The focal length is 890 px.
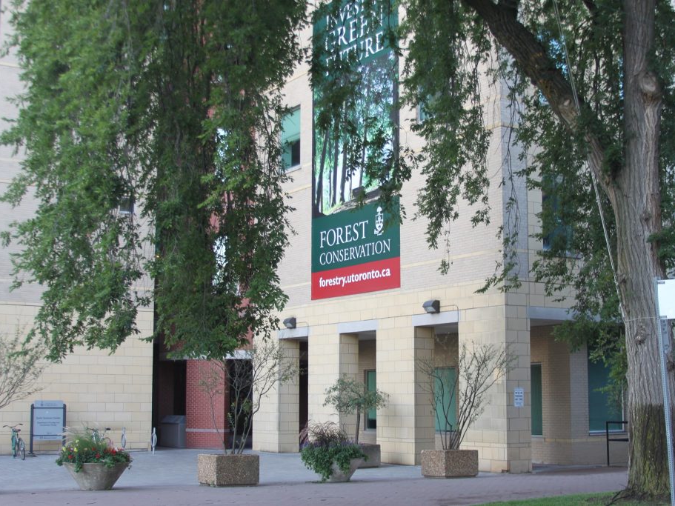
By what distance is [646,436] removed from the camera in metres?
12.6

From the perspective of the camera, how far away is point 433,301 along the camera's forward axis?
23351 millimetres

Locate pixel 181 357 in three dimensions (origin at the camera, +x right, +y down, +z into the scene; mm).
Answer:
(-2325, 1555, 13331)

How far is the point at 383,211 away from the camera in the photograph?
1622 centimetres

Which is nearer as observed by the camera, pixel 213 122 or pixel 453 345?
pixel 213 122

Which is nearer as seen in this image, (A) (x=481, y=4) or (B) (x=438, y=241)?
(A) (x=481, y=4)

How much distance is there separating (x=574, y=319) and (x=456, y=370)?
683cm

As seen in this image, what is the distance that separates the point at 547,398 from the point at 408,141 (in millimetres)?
8136

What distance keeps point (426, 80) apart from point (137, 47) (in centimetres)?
638

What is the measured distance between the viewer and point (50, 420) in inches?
1121

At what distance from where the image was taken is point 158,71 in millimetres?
12748

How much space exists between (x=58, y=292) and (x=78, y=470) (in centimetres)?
632

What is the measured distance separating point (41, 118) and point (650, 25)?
9.15 metres

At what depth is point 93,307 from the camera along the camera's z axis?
12.0 metres

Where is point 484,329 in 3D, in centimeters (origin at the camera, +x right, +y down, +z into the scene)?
(365, 190, 2218)

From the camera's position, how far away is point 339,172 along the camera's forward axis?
26.9m

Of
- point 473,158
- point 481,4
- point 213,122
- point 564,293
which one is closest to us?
point 213,122

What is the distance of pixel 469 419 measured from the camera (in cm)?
2229

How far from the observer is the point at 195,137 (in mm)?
12974

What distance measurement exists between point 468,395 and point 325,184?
8947mm

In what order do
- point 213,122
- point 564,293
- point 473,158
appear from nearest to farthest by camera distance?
point 213,122, point 473,158, point 564,293

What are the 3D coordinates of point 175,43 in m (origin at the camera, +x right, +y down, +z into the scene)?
(-2.36, -3.07, 13.11)
